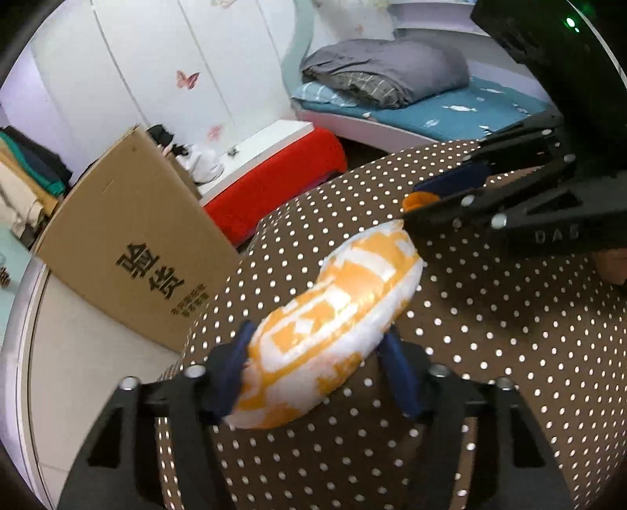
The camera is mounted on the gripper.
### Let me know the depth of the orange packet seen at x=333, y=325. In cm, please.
9.2 centimeters

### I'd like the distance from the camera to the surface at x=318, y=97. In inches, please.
43.4 inches

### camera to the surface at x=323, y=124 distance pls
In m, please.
1.197 meters

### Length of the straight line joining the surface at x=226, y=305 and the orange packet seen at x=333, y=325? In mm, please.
103 millimeters

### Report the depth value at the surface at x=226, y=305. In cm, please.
16.5 centimeters

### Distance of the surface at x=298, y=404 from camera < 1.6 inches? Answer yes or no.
No

